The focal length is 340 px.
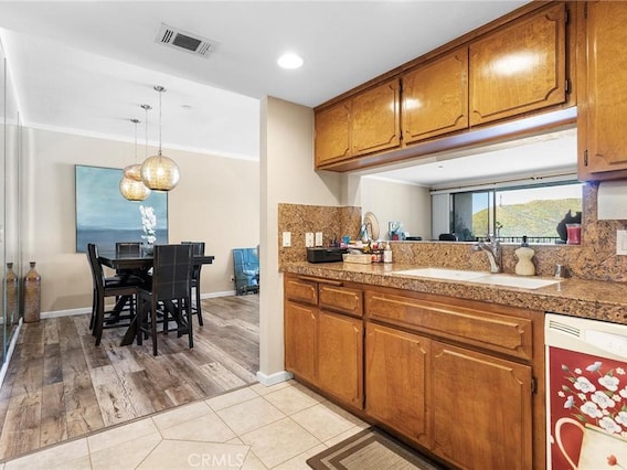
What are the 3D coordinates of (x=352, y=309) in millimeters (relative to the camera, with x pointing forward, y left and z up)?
(2147, -248, -472)

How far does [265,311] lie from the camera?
2.74 metres

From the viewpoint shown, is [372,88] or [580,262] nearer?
[580,262]

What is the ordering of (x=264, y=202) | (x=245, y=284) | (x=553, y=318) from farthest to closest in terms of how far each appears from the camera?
(x=245, y=284) > (x=264, y=202) > (x=553, y=318)

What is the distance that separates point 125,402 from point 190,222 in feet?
12.2

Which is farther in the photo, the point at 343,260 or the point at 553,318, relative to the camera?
the point at 343,260

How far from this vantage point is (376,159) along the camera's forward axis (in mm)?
2648

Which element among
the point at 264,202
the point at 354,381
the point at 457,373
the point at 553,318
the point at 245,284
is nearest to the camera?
the point at 553,318

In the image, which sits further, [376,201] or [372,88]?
[376,201]

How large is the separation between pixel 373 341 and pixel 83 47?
2.52 meters

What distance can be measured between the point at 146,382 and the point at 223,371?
1.98ft

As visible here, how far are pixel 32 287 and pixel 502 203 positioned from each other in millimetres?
5395

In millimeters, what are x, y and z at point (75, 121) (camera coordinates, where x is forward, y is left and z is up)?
(4451, 3131, 1490)

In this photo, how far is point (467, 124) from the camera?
193cm

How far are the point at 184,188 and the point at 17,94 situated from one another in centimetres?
242

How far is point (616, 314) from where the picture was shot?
1.17 m

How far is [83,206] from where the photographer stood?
15.8 ft

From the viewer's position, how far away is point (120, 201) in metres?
5.08

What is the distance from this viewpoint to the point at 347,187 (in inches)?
124

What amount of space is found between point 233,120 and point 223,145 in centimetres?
127

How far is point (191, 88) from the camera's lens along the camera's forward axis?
3.45 metres

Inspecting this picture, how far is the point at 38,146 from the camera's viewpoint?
4.55 meters

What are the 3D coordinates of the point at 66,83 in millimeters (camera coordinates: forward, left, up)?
(3316, 2420, 1489)
